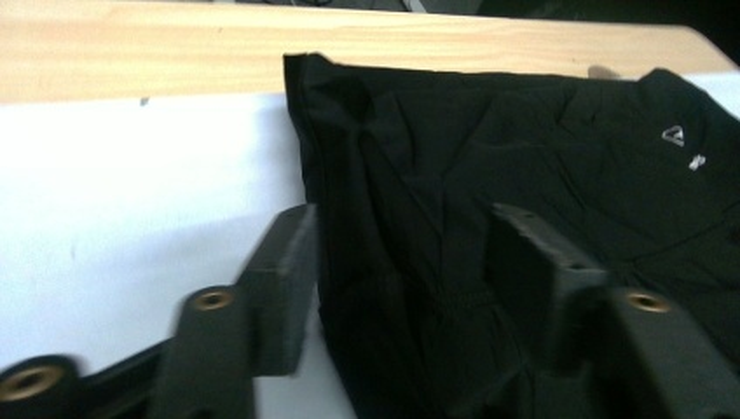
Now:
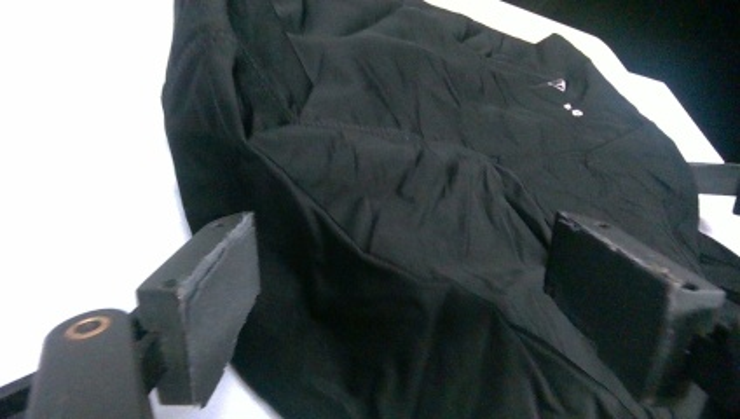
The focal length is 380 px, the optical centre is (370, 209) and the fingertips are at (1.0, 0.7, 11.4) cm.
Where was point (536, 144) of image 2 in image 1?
[670, 229]
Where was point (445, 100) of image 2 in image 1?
[569, 206]
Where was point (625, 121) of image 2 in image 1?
out of view
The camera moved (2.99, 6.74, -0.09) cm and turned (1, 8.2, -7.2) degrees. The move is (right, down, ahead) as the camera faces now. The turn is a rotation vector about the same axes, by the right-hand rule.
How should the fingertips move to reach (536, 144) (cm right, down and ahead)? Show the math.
In image 1: (670, 229)
Lens distortion: small
Corrected for the turn = (670, 229) rotated by (-1, -8.2, 7.2) degrees = (586, 264)
Parallax in y = 264 − 144 = 120 px
Pixels from centre = 264 − 209 = 55 px
Depth = (focal length × move down − pixels from centre × move ahead) ÷ parallax = (380 × 6.74 − 55 × (-0.09)) ÷ 120 = (2561.2 − (-4.95)) ÷ 120 = 2566.15 ÷ 120 = 21.4 cm
Right of the camera = (x − centre x) × depth ÷ focal length = (536 − 370) × 21.4 ÷ 380 = 9.3 cm
Down from the camera = (y − centre y) × depth ÷ focal length = (144 − 209) × 21.4 ÷ 380 = -3.7 cm
Offset = (right, down, depth) − fingertips = (9.3, -3.7, 21.4) − (1.0, 0.7, 11.4) = (8.3, -4.4, 10.0) cm
Between the fingers? no
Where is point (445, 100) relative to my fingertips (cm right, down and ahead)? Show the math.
In image 1: (569, 206)
Lens distortion: small
Corrected for the turn = (569, 206) rotated by (-1, -8.2, 7.2) degrees = (503, 233)
Parallax in y = 233 − 100 = 133 px
Pixels from centre = 233 − 209 = 24 px
Depth = (focal length × move down − pixels from centre × move ahead) ÷ parallax = (380 × 6.74 − 24 × (-0.09)) ÷ 133 = (2561.2 − (-2.16)) ÷ 133 = 2563.36 ÷ 133 = 19.3 cm
Right of the camera = (x − centre x) × depth ÷ focal length = (445 − 370) × 19.3 ÷ 380 = 3.8 cm
Down from the camera = (y − centre y) × depth ÷ focal length = (100 − 209) × 19.3 ÷ 380 = -5.5 cm
Offset = (right, down, depth) − fingertips = (3.8, -5.5, 19.3) − (1.0, 0.7, 11.4) = (2.8, -6.2, 7.9) cm
Between the fingers? no
